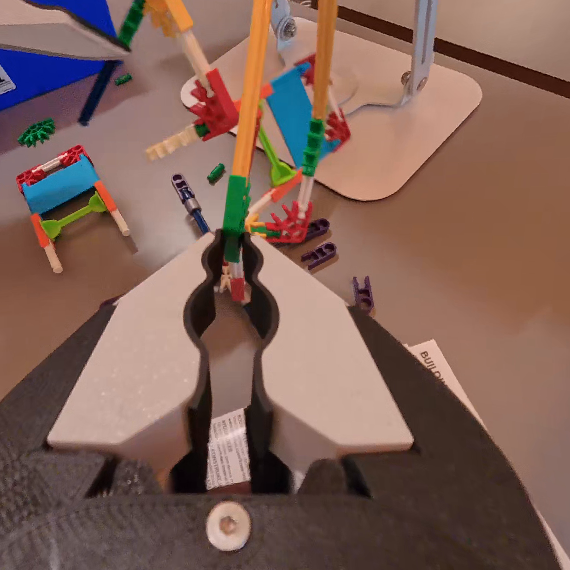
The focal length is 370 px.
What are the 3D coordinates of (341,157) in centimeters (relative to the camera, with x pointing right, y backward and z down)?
(4.2, -29.4, -10.0)

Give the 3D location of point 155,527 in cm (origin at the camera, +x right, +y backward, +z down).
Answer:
(-1.7, -4.9, 3.2)

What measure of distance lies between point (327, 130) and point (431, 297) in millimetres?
127

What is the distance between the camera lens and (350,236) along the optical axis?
264 millimetres

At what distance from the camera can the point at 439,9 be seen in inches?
15.22

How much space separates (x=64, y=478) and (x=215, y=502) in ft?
0.082

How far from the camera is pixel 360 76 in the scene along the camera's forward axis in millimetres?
335

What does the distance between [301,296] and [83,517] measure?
0.219 ft

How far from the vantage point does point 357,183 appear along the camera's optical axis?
11.09 inches

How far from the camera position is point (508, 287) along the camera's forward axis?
0.246 m

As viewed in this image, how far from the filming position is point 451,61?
0.348m

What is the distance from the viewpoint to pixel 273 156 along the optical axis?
23.3 cm

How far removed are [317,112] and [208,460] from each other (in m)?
0.177

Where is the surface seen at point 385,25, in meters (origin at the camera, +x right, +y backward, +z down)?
(0.099, -0.379, -0.261)

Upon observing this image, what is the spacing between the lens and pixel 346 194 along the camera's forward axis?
0.909 feet

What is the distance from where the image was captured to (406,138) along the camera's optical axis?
30.1 centimetres

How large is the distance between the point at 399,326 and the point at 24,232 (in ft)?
0.927
